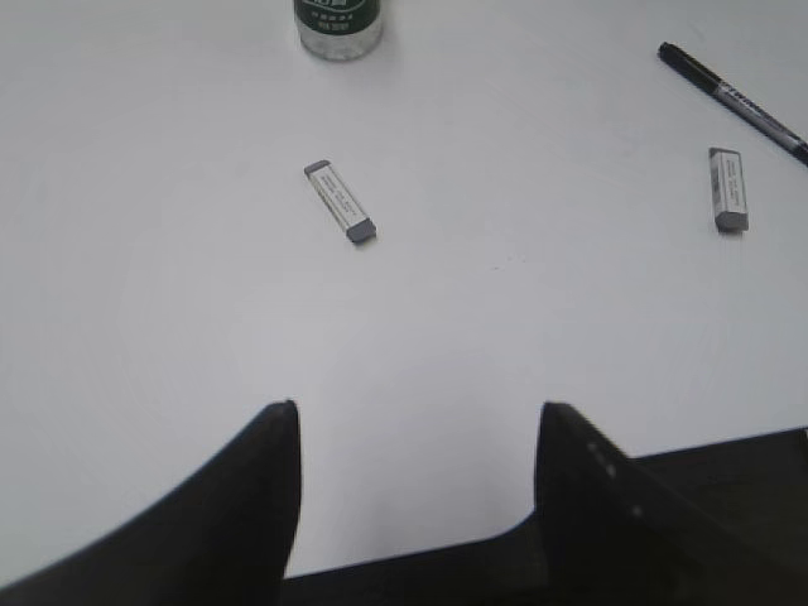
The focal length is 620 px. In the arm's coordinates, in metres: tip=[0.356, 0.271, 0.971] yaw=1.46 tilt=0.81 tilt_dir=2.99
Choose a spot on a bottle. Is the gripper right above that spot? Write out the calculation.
Bottle: at (341, 30)
Spot straight below the gripper: (390, 522)
Error right in the image ≈ -0.039 m
Error up in the image ≈ 0.294 m
Image right, in the arm's axes = (cos(yaw), sin(yaw)) = (cos(1.46), sin(1.46)) = (0.111, 0.994)
Image up, in the arm's axes = (-sin(yaw), cos(yaw)) = (-0.994, 0.111)
Move = error right · image right + error up · image up = -0.039 · (0.111, 0.994) + 0.294 · (-0.994, 0.111) = (-0.297, -0.006) m
New position = tip + move = (0.356, 0.271) + (-0.297, -0.006) = (0.059, 0.265) m
Length of the move = √((-0.297)² + (-0.006)²) = 0.297 m
Lined up (within 0.02 m)? 0.297 ≥ 0.02, so no
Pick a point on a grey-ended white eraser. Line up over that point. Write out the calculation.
Grey-ended white eraser: at (730, 208)
Spot straight below the gripper: (390, 522)
Error right in the image ≈ 0.200 m
Error up in the image ≈ 0.179 m
Image right, in the arm's axes = (cos(yaw), sin(yaw)) = (cos(1.46), sin(1.46)) = (0.111, 0.994)
Image up, in the arm's axes = (-sin(yaw), cos(yaw)) = (-0.994, 0.111)
Move = error right · image right + error up · image up = 0.200 · (0.111, 0.994) + 0.179 · (-0.994, 0.111) = (-0.156, 0.219) m
New position = tip + move = (0.356, 0.271) + (-0.156, 0.219) = (0.200, 0.490) m
Length of the move = √((-0.156)² + 0.219²) = 0.269 m
Lined up to begin with (within 0.02 m)? 0.269 ≥ 0.02, so no
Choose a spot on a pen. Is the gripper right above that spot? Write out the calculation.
Pen: at (702, 76)
Spot straight below the gripper: (390, 522)
Error right in the image ≈ 0.206 m
Error up in the image ≈ 0.286 m
Image right, in the arm's axes = (cos(yaw), sin(yaw)) = (cos(1.46), sin(1.46)) = (0.111, 0.994)
Image up, in the arm's axes = (-sin(yaw), cos(yaw)) = (-0.994, 0.111)
Move = error right · image right + error up · image up = 0.206 · (0.111, 0.994) + 0.286 · (-0.994, 0.111) = (-0.261, 0.237) m
New position = tip + move = (0.356, 0.271) + (-0.261, 0.237) = (0.095, 0.508) m
Length of the move = √((-0.261)² + 0.237²) = 0.353 m
Lined up (within 0.02 m)? 0.353 ≥ 0.02, so no
